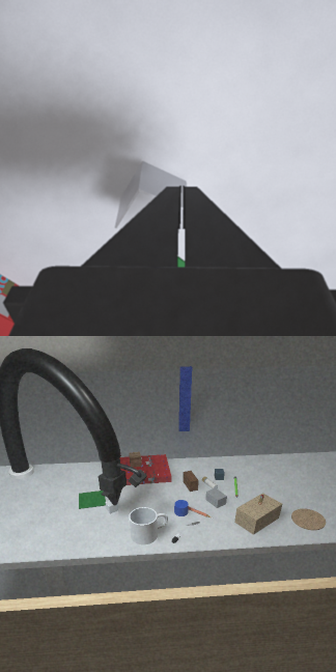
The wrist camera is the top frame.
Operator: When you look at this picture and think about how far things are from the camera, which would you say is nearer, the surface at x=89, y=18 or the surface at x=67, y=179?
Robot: The surface at x=89, y=18
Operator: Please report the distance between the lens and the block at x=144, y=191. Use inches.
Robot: 6.1 in
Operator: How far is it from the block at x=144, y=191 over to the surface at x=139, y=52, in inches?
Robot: 2.7 in
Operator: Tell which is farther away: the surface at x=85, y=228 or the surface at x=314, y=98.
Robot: The surface at x=85, y=228
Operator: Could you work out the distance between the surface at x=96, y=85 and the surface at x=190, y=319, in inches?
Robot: 5.1 in
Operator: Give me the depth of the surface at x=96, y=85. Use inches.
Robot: 6.1 in
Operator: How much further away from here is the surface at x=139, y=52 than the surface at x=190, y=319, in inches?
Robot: 3.6 in
